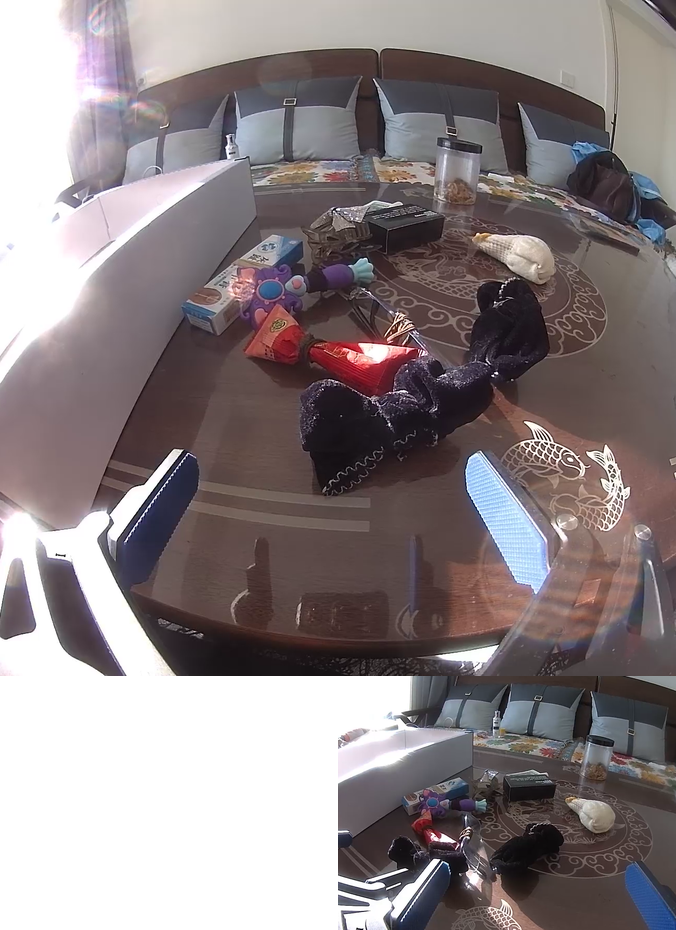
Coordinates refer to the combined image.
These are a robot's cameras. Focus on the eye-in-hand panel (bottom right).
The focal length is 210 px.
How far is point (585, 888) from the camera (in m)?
0.24
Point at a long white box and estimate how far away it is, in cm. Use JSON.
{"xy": [396, 757], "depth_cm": 32.3}
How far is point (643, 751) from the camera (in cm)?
123.0
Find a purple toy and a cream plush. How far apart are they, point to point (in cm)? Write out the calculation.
Purple toy: pixel (444, 804), depth: about 34.3 cm
Cream plush: pixel (593, 815), depth: about 34.2 cm
Difference across the image: about 25.8 cm
Depth difference = 34.3 - 34.2 = 0.1 cm
Total distance = sqrt(difference across the image^2 + depth difference^2) = sqrt(25.8^2 + 0.1^2) = 25.8 cm
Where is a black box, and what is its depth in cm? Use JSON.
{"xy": [528, 786], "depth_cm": 42.4}
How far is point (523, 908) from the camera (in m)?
0.21
